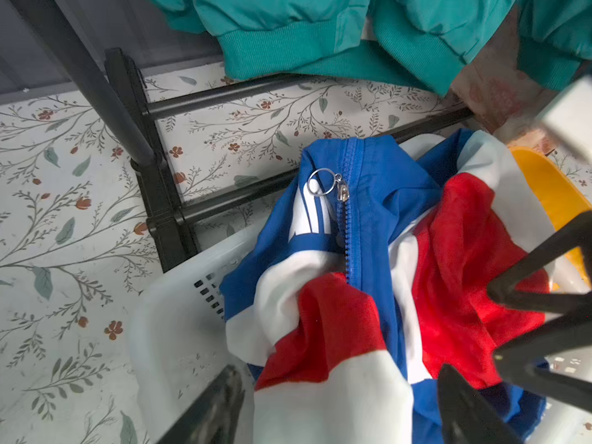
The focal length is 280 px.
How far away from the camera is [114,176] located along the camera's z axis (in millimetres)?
385

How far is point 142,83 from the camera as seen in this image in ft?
1.46

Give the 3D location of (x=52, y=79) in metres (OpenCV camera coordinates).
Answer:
(-0.350, -0.195, 0.465)

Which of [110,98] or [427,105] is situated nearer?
[110,98]

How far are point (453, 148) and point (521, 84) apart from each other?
0.19 meters

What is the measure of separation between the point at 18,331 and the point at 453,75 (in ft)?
1.65

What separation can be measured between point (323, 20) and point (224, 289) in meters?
0.23

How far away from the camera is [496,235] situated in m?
0.20

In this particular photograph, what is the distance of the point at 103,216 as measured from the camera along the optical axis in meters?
0.36

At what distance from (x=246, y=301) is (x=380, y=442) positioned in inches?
5.00

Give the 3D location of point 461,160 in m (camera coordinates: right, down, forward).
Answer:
(0.143, -0.049, 0.222)

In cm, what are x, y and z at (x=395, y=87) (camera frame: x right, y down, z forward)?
(18.0, -22.5, 48.0)

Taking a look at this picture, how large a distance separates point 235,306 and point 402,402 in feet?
0.45

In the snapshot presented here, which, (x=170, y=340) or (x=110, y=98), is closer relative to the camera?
(x=170, y=340)

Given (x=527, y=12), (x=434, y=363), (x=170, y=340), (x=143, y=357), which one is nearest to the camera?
(x=434, y=363)

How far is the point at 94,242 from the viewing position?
0.35 meters

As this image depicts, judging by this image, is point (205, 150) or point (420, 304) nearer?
point (420, 304)

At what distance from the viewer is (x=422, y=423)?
0.608ft

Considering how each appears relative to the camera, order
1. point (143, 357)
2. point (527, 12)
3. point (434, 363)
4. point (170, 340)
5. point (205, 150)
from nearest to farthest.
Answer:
point (434, 363) < point (143, 357) < point (170, 340) < point (527, 12) < point (205, 150)

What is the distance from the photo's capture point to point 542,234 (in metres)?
0.20

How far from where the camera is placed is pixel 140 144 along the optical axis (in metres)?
0.32

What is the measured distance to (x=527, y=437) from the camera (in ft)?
0.61

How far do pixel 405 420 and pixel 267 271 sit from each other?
0.11 metres
